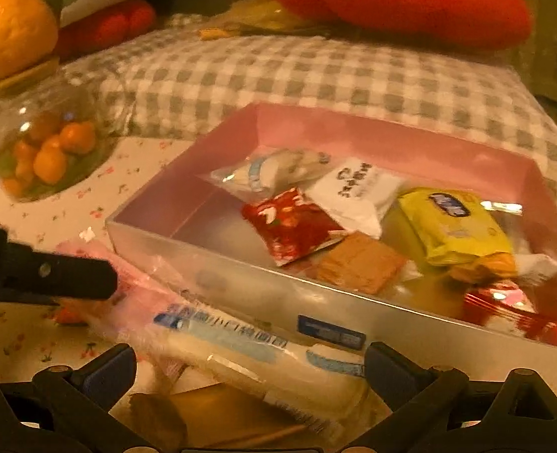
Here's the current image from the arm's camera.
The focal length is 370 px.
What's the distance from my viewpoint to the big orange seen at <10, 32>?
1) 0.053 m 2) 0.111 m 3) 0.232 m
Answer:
3
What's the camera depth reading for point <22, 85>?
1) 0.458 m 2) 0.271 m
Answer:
2
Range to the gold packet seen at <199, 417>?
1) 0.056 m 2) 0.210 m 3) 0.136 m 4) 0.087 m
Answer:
3
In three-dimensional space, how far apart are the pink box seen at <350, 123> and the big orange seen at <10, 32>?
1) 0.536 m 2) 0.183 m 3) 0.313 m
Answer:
3
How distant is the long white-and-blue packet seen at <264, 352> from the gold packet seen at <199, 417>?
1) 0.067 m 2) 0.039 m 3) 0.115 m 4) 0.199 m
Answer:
2
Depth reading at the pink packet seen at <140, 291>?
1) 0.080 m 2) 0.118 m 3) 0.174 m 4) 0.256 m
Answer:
3
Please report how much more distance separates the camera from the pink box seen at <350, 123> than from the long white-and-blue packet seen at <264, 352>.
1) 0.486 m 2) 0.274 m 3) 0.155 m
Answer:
3
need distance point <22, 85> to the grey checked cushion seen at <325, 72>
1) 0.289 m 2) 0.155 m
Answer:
1
